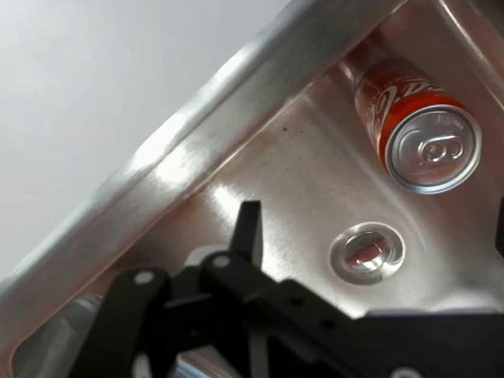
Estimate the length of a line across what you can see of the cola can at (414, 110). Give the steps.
Physical size: about 4.9 cm
Opposite edges: (374, 146), (441, 87)
Apparent size = sqrt((441 - 374)^2 + (146 - 87)^2) = 89 px
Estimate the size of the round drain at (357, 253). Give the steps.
Physical size: about 6.7 cm
Opposite edges: (330, 253), (404, 253)
Apparent size = 404 - 330 = 74 px
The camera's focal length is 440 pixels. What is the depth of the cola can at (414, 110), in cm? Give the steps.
Depth = focal length * physical size / apparent size = 440 * 4.9 / 89 = 24.2 cm
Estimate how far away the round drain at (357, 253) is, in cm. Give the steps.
Depth = focal length * physical size / apparent size = 440 * 6.7 / 74 = 39.8 cm
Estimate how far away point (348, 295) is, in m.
0.418
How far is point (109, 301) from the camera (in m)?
0.100
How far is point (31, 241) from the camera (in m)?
0.246
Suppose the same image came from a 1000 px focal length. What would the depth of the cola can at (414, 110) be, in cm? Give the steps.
Depth = focal length * physical size / apparent size = 1000 * 4.9 / 89 = 55.1 cm
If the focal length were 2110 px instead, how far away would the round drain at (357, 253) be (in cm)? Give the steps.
Depth = focal length * physical size / apparent size = 2110 * 6.7 / 74 = 191.0 cm
